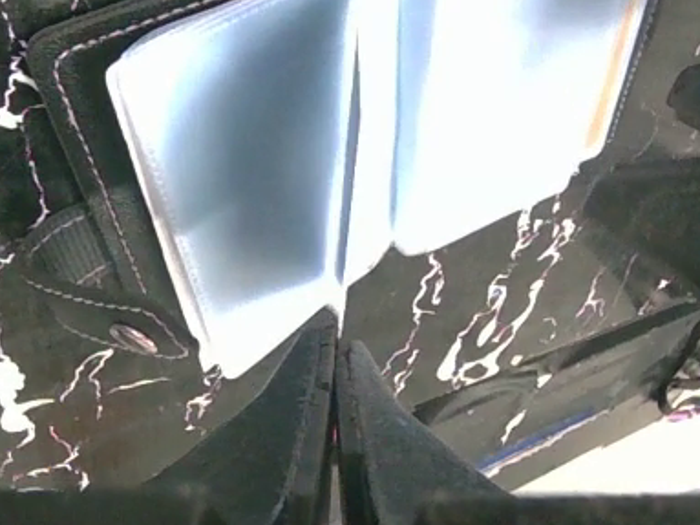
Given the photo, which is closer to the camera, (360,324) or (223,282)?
(223,282)

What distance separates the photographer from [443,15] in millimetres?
174

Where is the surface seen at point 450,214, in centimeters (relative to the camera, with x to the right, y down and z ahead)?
(2.9, -1.4, 22.5)

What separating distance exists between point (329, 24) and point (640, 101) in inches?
5.38

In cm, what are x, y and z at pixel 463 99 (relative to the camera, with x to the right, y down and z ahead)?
(2.8, -4.0, 19.5)

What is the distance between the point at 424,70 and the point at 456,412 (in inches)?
8.27

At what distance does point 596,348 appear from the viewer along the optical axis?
15.52 inches

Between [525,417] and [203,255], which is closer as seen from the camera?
[203,255]

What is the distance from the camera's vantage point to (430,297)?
0.269 metres

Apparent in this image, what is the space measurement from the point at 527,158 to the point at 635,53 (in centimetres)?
4.3

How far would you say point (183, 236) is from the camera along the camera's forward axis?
179 millimetres

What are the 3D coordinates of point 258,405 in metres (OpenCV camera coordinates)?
(-0.012, 0.019, 0.105)

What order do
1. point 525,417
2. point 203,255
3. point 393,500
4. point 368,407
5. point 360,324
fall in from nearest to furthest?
point 393,500 < point 368,407 < point 203,255 < point 360,324 < point 525,417

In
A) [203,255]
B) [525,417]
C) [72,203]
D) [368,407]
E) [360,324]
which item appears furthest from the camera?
[525,417]

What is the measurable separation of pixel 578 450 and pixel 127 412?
356mm

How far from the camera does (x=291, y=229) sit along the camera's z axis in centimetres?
19.7

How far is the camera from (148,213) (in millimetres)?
169

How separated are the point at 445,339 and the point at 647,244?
0.431ft

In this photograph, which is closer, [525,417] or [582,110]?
[582,110]

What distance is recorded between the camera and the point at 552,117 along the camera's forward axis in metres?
0.219

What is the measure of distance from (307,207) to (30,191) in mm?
66

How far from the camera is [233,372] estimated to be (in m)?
0.232

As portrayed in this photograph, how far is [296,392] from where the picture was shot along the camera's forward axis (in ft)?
0.357
